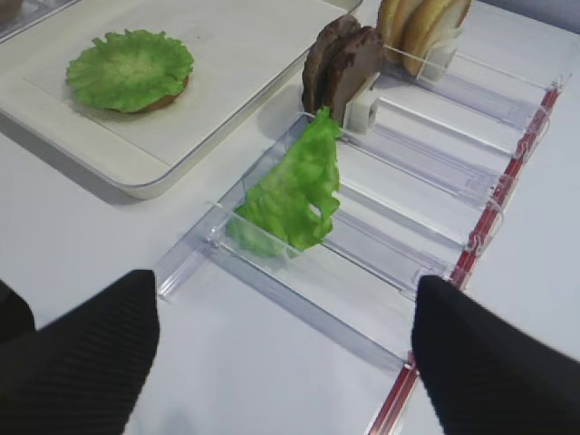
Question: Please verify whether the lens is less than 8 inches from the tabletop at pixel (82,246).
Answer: No.

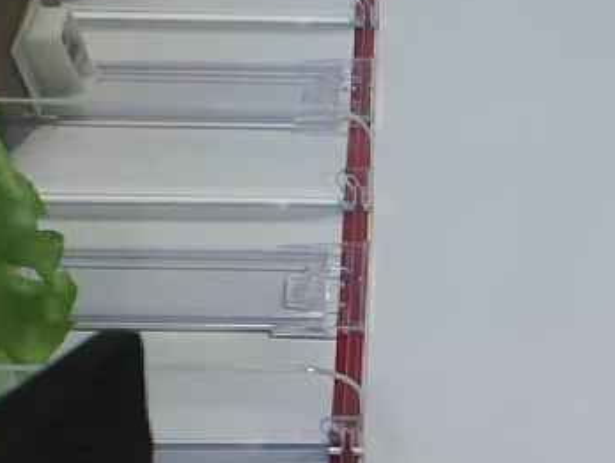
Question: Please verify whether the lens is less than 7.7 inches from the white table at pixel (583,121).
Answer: No.

